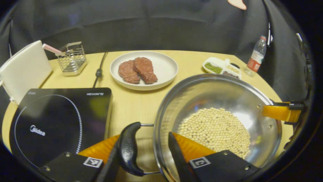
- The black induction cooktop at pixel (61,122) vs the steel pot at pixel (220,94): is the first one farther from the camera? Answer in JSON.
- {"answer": false}
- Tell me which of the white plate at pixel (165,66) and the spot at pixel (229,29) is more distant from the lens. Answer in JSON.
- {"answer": "spot at pixel (229,29)"}
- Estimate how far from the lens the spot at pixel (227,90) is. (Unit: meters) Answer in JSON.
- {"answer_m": 0.240}
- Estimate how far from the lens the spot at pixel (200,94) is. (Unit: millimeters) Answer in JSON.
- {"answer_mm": 238}
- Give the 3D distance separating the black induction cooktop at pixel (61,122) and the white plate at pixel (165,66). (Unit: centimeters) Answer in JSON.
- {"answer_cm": 35.7}
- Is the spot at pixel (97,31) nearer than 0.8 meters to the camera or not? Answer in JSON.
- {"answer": true}
